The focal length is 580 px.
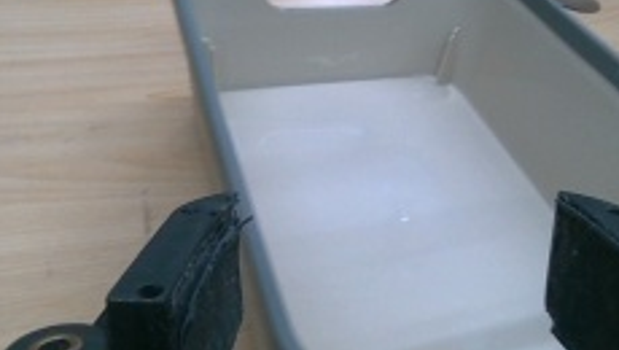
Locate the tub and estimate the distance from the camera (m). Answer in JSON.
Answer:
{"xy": [396, 243], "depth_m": 0.284}

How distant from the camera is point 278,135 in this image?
0.33 m

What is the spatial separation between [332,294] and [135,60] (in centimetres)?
21.3

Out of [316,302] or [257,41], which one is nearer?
[316,302]

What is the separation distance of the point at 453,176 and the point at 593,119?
0.08 m

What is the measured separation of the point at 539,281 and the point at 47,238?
23.2 cm

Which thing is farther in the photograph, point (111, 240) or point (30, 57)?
point (30, 57)

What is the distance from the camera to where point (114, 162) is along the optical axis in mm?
308

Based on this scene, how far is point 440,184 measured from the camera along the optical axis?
0.32 meters

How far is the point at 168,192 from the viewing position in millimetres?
296

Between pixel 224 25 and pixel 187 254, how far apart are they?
0.27 metres

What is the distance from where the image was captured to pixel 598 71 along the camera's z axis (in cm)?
27.7

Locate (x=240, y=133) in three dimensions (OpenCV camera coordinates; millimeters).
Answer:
(-38, -23, 332)

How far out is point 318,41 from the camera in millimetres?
358

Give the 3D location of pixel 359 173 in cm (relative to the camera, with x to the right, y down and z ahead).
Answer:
(2.7, -0.1, 31.9)

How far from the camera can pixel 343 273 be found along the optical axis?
10.51 inches

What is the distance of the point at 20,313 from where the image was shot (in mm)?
237

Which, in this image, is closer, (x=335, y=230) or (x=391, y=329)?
(x=391, y=329)
